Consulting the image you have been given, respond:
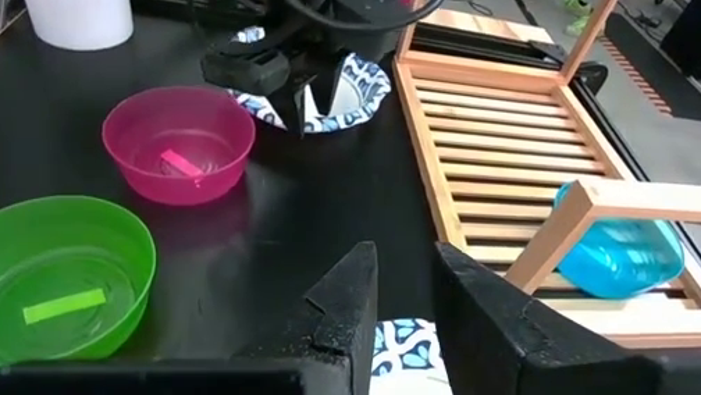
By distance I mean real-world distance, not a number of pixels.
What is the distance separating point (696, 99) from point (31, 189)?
3.909 meters

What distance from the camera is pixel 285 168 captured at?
43.9cm

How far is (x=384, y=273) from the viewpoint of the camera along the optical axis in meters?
0.370

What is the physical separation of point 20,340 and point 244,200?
18.0 centimetres

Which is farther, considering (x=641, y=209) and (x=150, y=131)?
(x=150, y=131)

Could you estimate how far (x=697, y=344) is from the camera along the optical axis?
363 millimetres

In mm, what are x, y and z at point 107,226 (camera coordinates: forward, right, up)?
(323, -169, -20)

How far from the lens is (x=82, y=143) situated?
418 millimetres

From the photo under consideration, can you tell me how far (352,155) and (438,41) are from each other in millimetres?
320

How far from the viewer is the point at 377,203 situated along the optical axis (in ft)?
1.399

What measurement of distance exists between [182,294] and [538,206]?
1.141ft

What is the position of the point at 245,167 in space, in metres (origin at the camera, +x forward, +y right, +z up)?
(0.432, -0.098, 0.028)

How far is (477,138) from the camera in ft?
1.715

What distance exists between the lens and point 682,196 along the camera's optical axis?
0.232 metres

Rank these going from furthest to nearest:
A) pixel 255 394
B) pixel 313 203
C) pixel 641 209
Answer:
1. pixel 313 203
2. pixel 641 209
3. pixel 255 394

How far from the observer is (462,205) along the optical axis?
43.6cm

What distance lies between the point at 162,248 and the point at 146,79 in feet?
0.783

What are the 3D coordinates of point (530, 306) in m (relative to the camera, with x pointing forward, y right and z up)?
(0.071, 0.029, -0.017)

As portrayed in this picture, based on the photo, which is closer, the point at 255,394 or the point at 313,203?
the point at 255,394

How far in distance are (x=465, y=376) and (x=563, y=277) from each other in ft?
1.167

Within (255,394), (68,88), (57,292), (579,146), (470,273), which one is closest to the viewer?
(255,394)

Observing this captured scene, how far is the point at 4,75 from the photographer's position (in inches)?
18.41

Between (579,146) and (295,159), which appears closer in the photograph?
(295,159)
